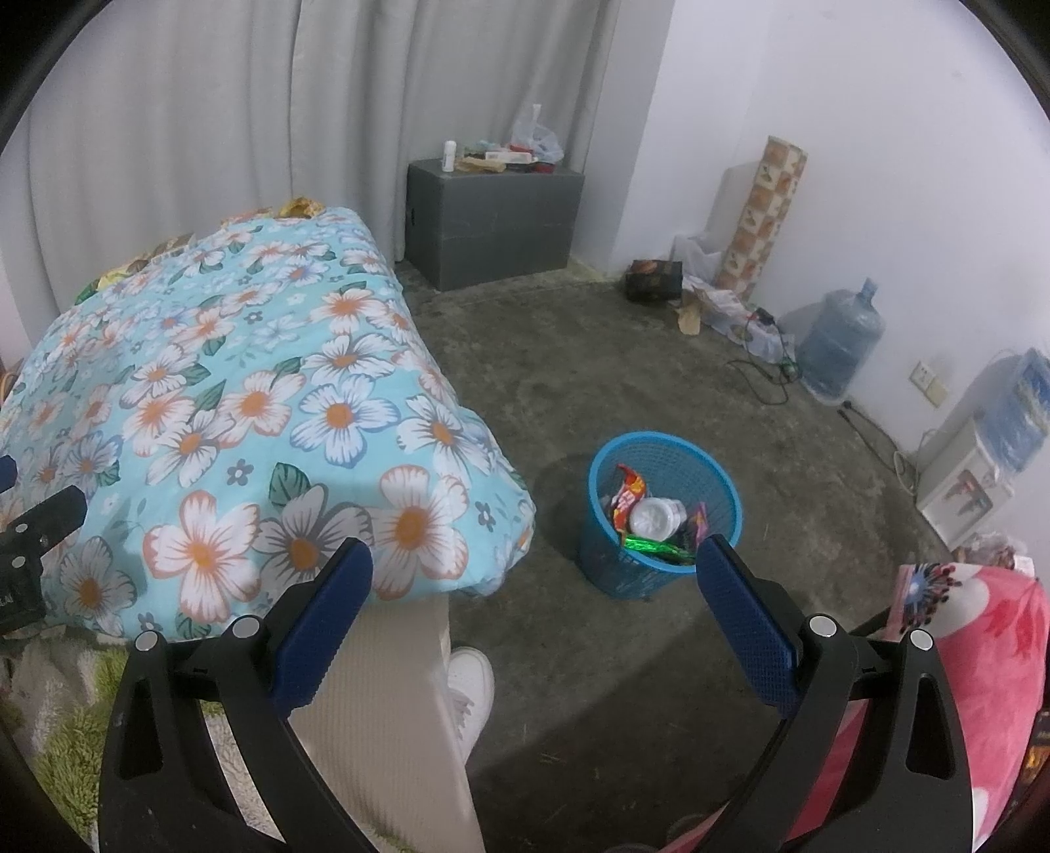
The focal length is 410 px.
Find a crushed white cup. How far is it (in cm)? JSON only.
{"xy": [658, 515], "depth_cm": 53.6}
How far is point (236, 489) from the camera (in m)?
0.168
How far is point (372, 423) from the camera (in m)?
0.219
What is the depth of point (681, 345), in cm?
125.3
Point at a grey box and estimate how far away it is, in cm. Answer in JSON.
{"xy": [493, 220], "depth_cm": 116.1}
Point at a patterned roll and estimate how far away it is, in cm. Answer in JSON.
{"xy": [762, 209], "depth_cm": 116.0}
